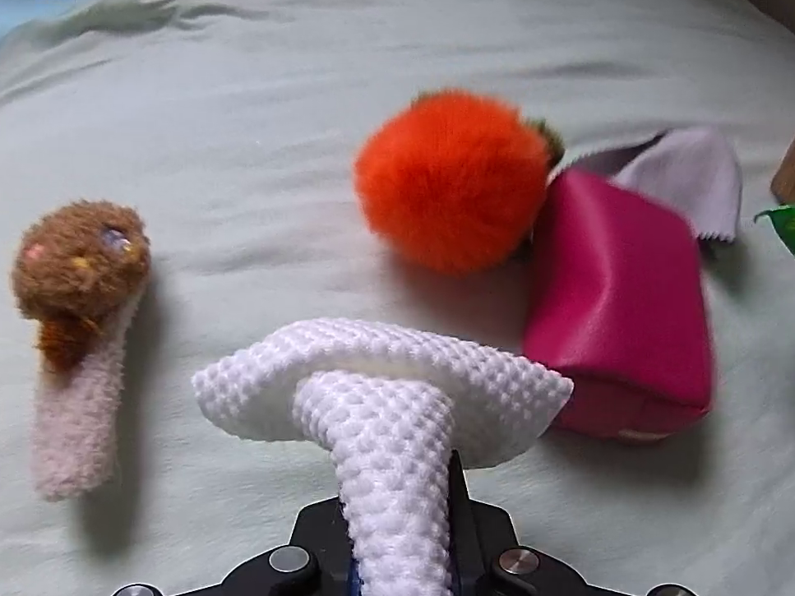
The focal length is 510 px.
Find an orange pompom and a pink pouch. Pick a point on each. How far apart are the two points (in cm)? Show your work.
Orange pompom: at (451, 176), depth ~ 16.5 cm
Pink pouch: at (616, 317), depth ~ 14.8 cm
Difference across the image ~ 6.9 cm
Depth difference = 16.5 - 14.8 = 1.7 cm
Total distance = sqrt(difference across the image**2 + depth difference**2) = sqrt(6.9**2 + 1.7**2) = 7.1 cm
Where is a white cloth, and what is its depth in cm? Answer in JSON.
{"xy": [392, 399], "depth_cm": 9.9}
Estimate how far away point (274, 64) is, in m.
0.302
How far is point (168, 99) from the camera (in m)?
0.281
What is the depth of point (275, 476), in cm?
15.9
